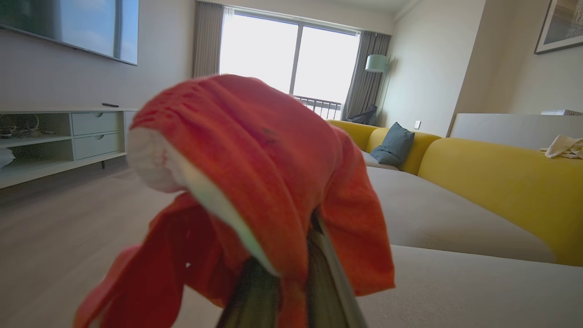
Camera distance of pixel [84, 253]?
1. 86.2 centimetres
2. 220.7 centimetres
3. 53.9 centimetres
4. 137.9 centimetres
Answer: 1
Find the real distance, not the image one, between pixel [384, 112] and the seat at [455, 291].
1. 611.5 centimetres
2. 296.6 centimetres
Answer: 2
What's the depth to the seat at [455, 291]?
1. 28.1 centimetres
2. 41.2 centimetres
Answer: 2
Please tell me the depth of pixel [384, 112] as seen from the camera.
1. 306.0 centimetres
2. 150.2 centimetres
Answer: 1
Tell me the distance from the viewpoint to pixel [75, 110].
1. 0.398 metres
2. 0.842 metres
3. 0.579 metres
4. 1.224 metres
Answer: 4
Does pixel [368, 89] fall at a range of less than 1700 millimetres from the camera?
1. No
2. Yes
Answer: 1
